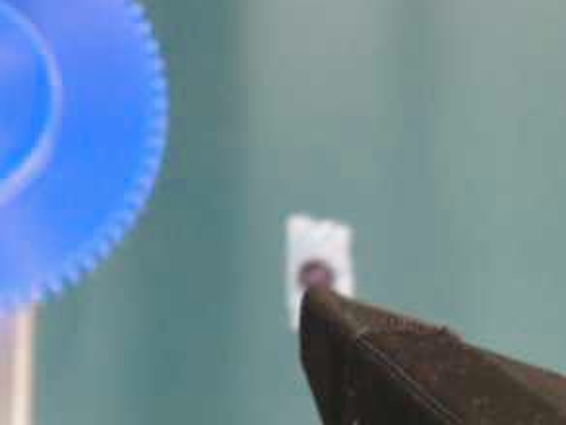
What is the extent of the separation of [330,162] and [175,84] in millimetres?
52

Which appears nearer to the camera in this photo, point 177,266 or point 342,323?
point 342,323

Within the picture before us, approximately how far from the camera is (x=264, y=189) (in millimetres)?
369

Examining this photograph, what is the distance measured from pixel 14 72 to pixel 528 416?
0.606 ft

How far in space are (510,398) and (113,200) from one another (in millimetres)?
176

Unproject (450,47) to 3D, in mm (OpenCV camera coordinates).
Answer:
(51, -51, 390)

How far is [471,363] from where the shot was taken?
130 millimetres

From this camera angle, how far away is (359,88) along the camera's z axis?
0.382 metres

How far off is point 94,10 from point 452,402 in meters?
0.194

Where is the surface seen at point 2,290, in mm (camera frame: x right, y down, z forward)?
(-63, 17, 273)

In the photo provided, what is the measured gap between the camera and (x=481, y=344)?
36.4cm

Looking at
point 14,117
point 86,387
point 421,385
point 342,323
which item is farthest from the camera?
point 86,387

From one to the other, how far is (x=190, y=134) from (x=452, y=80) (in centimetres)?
8.2

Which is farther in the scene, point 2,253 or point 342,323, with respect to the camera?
point 2,253

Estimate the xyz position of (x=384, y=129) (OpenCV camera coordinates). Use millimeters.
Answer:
(30, -25, 379)

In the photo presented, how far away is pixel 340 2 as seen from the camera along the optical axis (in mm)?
390

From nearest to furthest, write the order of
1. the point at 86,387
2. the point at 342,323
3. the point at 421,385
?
the point at 421,385, the point at 342,323, the point at 86,387

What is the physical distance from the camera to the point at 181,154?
1.210ft

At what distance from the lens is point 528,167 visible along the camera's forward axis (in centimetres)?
38.2

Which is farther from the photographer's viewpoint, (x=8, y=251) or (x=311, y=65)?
(x=311, y=65)

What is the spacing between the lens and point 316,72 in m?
0.382

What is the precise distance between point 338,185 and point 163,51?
0.067 metres

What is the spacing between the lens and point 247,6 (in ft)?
1.267
